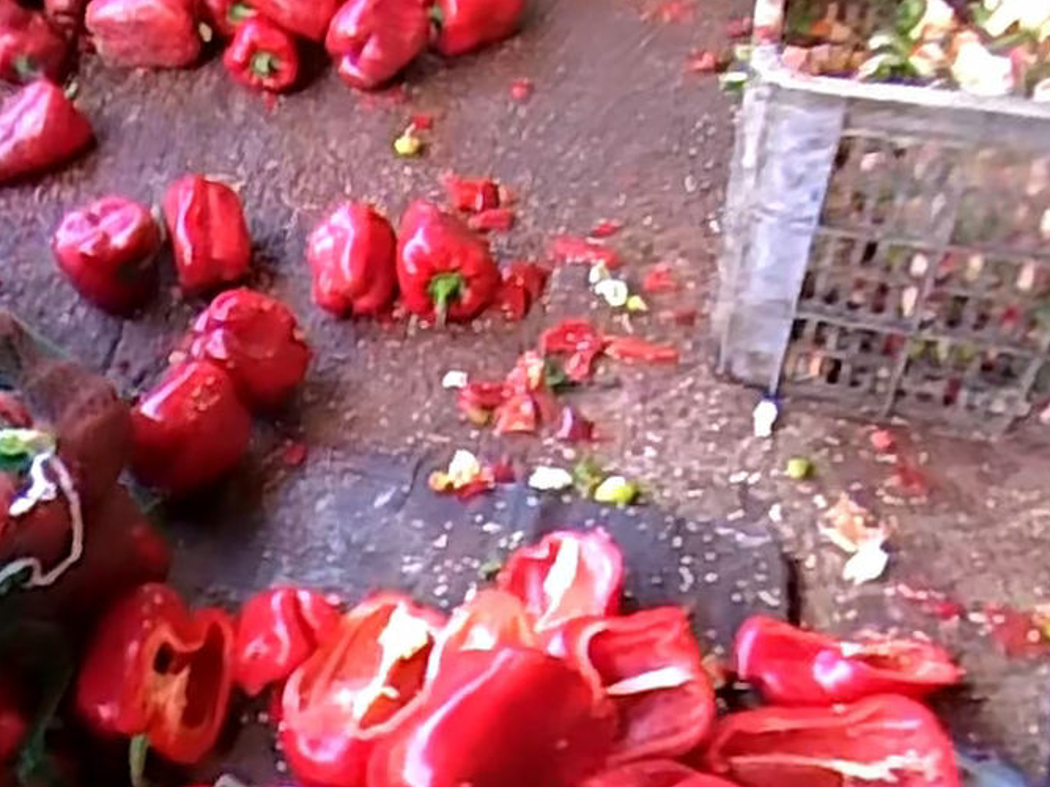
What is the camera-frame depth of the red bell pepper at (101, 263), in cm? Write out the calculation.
Opposite edges: (110, 196), (110, 314)
Physical size parallel to the image plane ≈ 10.5 cm
Apparent size = 314 - 196 = 118 px
Focal length ≈ 1170 px
Distance = focal length * physical size / apparent size = 1170 * 10.5 / 118 = 104.1 cm
